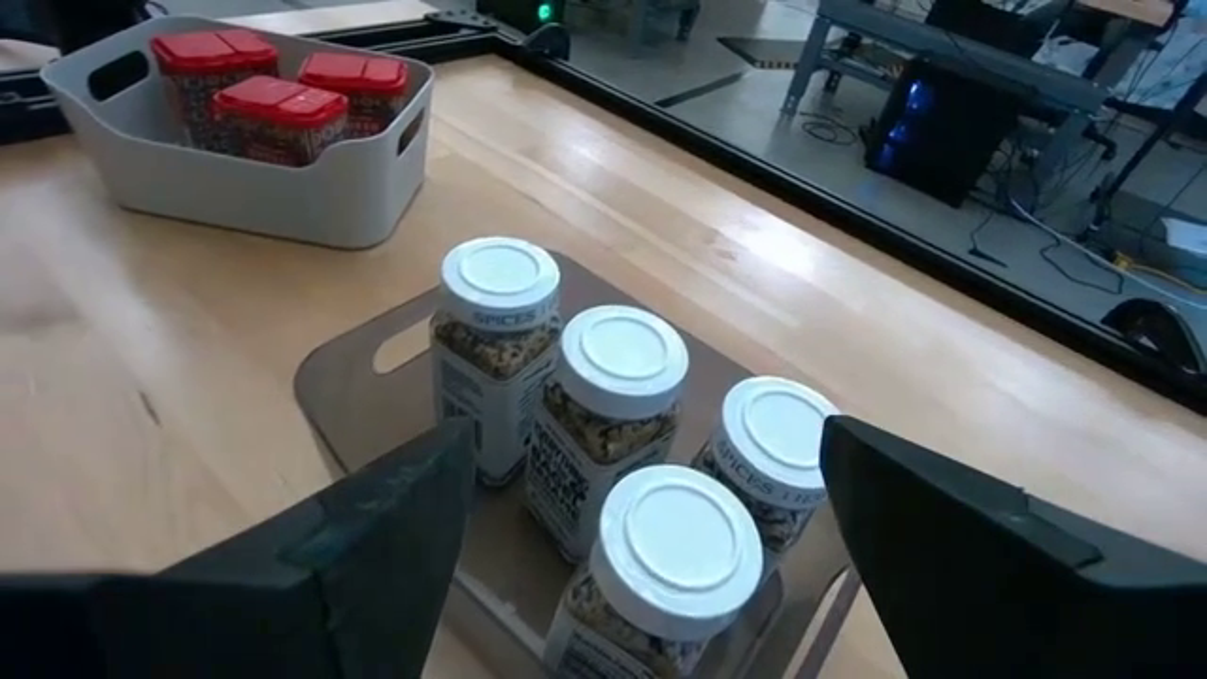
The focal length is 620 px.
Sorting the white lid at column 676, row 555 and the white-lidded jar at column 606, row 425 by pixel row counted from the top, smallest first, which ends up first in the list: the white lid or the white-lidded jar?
the white-lidded jar
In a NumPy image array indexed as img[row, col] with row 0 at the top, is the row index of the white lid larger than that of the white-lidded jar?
yes
